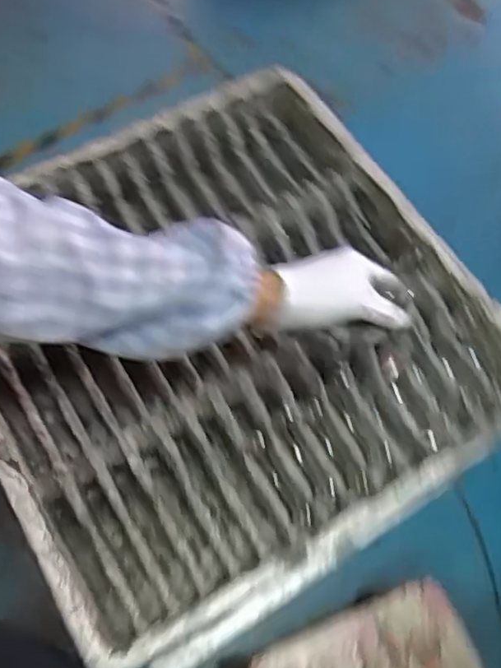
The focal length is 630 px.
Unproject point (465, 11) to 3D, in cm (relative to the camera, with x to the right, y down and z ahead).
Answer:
(67.5, -101.1, 214.1)

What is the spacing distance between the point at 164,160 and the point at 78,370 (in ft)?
0.991

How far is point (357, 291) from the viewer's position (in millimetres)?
503

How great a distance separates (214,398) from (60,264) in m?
0.241

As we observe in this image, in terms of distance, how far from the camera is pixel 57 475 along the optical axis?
1.981 ft

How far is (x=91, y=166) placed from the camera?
77.5 cm

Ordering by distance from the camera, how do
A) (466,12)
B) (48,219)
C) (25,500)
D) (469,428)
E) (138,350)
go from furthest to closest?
(466,12), (469,428), (25,500), (138,350), (48,219)

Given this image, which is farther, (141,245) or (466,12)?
(466,12)

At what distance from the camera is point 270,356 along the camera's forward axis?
26.95 inches

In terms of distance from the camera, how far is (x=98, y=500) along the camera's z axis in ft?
2.140

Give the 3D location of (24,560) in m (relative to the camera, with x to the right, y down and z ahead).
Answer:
(-0.432, 0.432, 1.158)

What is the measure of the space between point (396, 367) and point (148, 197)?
384mm

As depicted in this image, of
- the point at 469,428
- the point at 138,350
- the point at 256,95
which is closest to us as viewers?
the point at 138,350

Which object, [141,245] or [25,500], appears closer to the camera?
[141,245]

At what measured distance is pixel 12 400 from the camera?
0.677m

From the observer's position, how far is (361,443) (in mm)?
680

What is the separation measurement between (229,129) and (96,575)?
56.1 centimetres

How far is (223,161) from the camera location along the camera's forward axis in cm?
84.5

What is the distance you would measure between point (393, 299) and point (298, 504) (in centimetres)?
23.7

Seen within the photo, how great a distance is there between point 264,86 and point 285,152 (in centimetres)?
9.9

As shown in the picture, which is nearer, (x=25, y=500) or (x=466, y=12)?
(x=25, y=500)

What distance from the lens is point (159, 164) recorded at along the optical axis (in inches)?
32.02

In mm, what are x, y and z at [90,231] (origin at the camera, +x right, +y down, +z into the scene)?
(-116, -74, 463)
